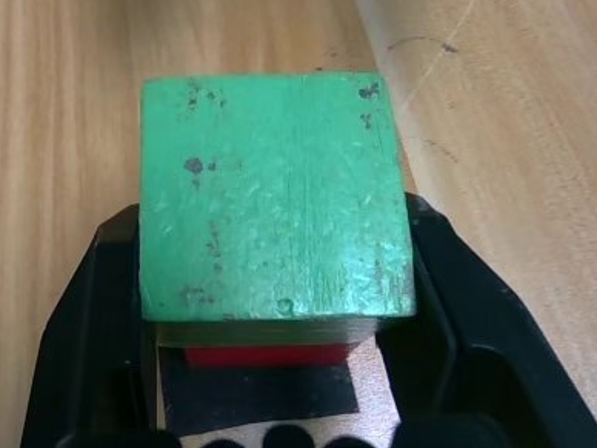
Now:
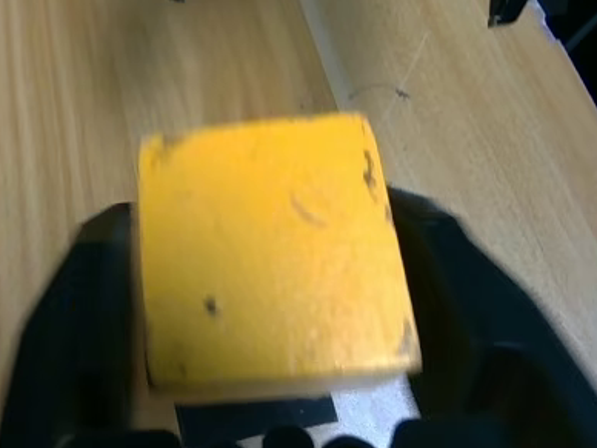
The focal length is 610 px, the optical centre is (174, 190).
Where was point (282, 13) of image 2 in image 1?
out of view
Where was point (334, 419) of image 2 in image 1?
[356, 408]
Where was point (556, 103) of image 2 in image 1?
out of view
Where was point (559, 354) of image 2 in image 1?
on the gripper
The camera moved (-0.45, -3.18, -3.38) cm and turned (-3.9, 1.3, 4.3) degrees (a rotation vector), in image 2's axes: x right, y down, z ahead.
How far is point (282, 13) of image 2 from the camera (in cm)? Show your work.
Same point in image 1: out of view, so can't triangulate
Depth ≈ 26.0 cm
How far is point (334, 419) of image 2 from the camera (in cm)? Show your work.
Same point in image 1: (356, 408)
Lens distortion: small
Without the rotation = (356, 408) rotated by (3.9, -1.3, -4.3) degrees = (351, 348)
Shift in y = 348 - 419 = -71 px
Pixels from centre = 348 - 190 = 158 px
Depth = (focal length * move down - pixels from centre * move ahead) / shift = (610 * (-3.18) - 158 * (-3.38)) / (-71) = (-1939.8 - (-534.04)) / (-71) = -1405.76 / (-71) = 19.8 cm
